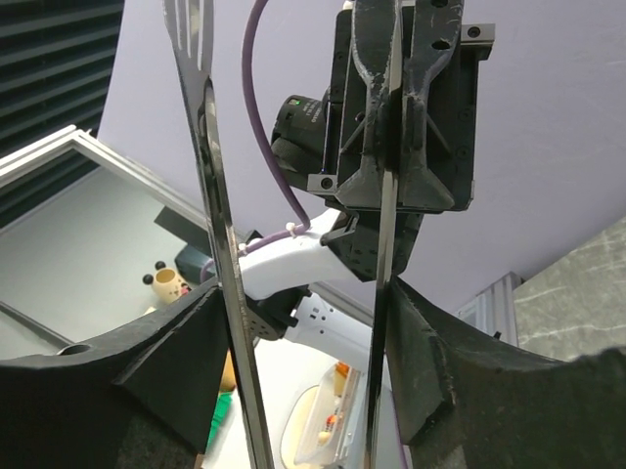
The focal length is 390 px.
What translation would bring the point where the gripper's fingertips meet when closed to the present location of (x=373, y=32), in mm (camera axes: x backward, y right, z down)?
(-19, 29, -106)

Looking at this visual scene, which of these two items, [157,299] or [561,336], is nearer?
[561,336]

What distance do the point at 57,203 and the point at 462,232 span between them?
3.144 meters

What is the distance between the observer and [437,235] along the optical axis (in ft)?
2.436

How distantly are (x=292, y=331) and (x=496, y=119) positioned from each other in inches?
17.07

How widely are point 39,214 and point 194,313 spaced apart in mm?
3392

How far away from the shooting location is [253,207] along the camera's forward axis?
2.675 feet

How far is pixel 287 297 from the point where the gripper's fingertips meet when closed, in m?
0.379

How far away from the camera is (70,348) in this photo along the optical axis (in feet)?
0.253

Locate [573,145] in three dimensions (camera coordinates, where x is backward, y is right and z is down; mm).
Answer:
(-564, 375, -129)

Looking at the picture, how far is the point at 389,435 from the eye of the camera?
2.631 ft

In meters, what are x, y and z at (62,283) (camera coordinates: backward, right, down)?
(-2.588, -1.753, 0.350)

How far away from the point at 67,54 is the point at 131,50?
1.951 metres

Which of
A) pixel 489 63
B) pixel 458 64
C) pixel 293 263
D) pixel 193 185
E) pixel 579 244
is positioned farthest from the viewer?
pixel 193 185

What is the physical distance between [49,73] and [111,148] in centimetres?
177.0

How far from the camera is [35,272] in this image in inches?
101.62

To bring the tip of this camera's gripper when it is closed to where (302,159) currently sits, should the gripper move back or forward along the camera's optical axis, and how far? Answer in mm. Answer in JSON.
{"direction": "forward", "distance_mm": 131}

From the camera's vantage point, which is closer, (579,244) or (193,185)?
(579,244)

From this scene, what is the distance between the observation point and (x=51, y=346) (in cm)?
236.4

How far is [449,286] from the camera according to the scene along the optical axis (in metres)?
0.813

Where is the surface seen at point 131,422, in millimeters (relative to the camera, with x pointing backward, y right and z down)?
(-70, -35, 35)

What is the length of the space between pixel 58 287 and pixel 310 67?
2699 millimetres

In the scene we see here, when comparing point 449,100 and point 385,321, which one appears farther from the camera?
point 449,100

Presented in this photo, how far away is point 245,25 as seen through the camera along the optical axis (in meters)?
0.588

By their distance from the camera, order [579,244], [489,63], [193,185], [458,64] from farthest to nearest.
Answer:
[193,185], [579,244], [489,63], [458,64]

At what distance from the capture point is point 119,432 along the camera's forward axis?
0.067 metres

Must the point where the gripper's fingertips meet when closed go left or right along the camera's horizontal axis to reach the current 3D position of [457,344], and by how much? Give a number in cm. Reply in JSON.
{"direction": "right", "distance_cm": 3.4}
